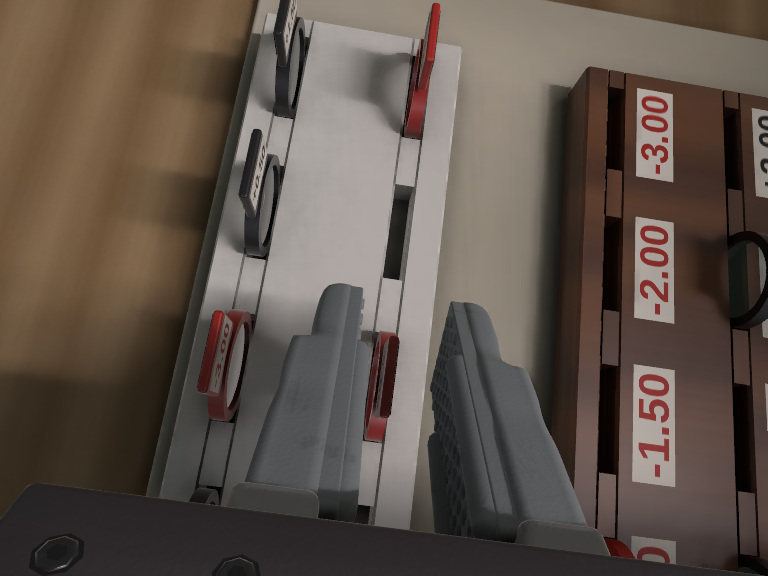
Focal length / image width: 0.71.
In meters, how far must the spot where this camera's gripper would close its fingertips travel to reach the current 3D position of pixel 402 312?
0.054

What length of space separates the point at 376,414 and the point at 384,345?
0.021m

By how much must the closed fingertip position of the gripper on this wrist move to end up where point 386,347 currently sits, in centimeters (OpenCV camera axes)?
(-0.3, 0.4, 1.2)

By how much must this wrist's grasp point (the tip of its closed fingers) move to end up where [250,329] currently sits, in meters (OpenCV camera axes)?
(-0.053, 0.002, 0.052)

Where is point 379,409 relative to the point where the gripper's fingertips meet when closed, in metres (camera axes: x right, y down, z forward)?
(-0.005, 0.021, 0.008)

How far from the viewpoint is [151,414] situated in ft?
0.707

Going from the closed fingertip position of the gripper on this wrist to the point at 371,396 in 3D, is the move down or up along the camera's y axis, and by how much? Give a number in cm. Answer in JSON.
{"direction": "down", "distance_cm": 2.7}

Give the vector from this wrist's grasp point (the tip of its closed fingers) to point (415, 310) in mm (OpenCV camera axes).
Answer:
(8, -5, 55)

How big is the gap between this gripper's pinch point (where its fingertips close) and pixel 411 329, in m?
0.053

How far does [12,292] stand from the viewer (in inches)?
8.75

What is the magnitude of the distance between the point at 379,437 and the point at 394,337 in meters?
0.040

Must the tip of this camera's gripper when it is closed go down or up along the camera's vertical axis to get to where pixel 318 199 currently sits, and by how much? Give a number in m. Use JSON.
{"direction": "up", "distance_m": 0.048}

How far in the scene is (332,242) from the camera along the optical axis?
211mm

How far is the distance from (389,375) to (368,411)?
48mm

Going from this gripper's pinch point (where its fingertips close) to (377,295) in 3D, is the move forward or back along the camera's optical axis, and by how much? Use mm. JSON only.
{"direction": "forward", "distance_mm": 55}

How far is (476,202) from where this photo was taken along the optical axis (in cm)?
24.2

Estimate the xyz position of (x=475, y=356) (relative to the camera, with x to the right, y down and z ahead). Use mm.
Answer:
(20, 15, 123)

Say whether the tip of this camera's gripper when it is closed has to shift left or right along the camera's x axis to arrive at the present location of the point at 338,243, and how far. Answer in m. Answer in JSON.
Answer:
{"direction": "left", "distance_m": 0.021}

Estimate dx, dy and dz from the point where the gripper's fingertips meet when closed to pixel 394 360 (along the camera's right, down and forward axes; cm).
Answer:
(-0.1, 0.7, 0.9)

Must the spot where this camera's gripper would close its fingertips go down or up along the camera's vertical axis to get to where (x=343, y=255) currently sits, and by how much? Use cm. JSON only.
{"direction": "up", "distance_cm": 2.6}
